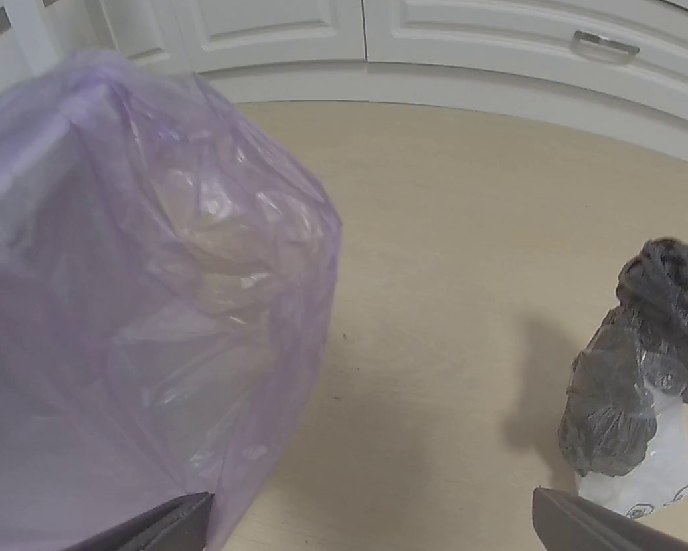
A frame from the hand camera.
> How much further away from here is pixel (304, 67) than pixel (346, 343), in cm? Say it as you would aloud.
thirty-six centimetres
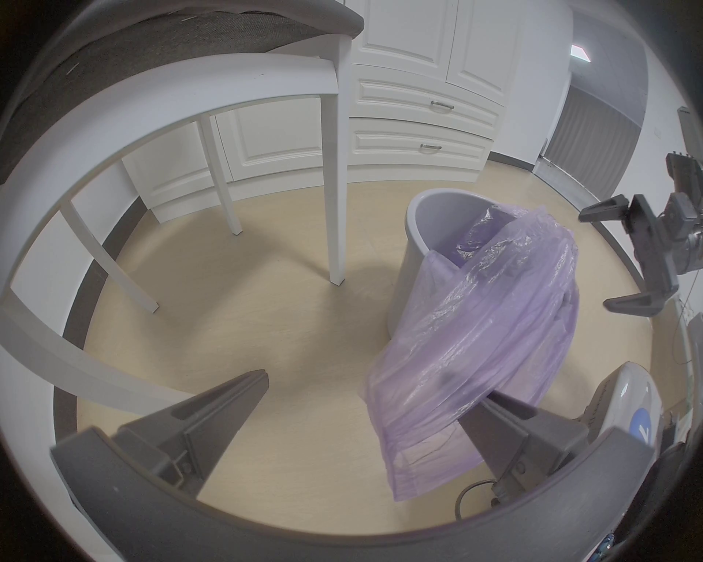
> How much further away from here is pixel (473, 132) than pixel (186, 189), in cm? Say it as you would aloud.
eleven centimetres
